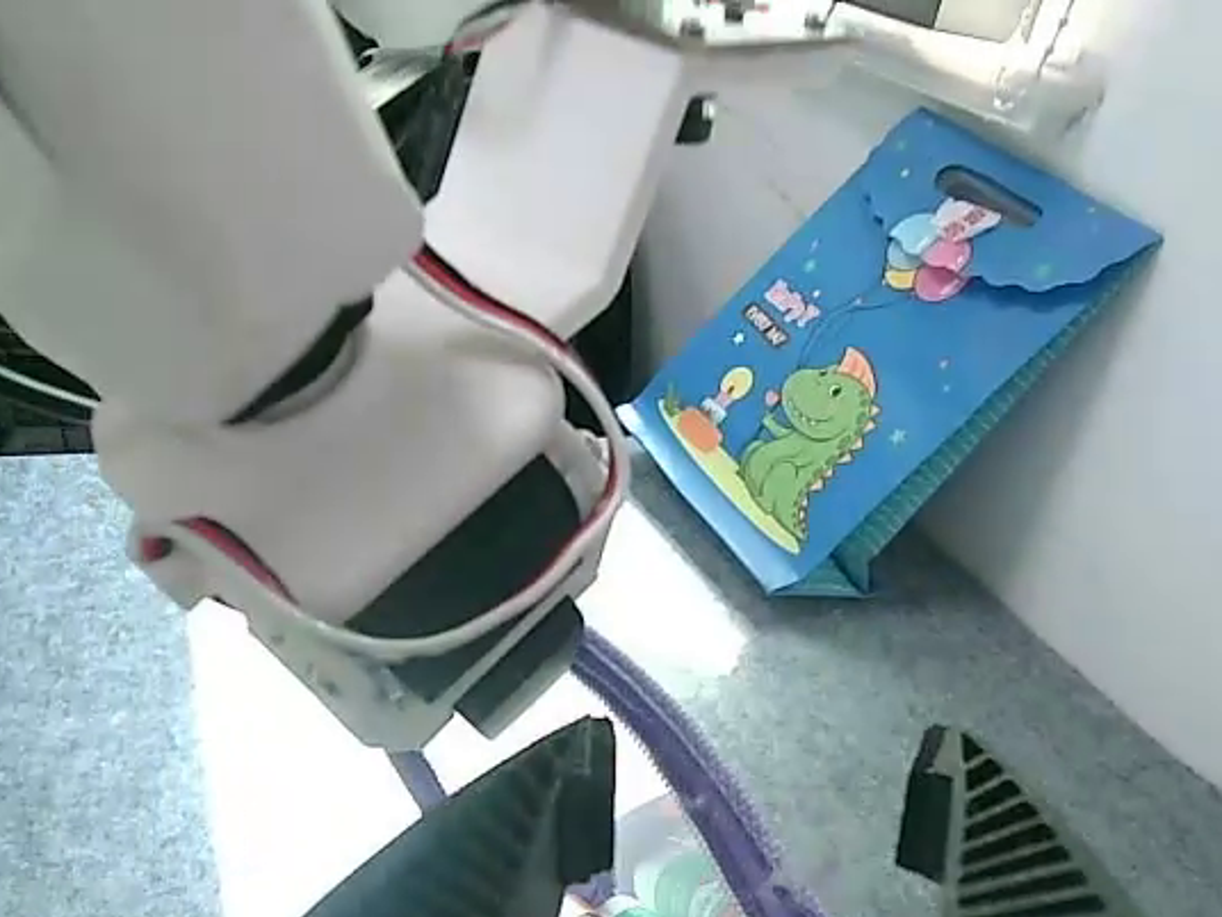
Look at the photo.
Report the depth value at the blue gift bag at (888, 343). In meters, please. Roughly 0.531 m.
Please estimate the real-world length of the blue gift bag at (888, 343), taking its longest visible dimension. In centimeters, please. I'd put the blue gift bag at (888, 343) at 24.6 cm.
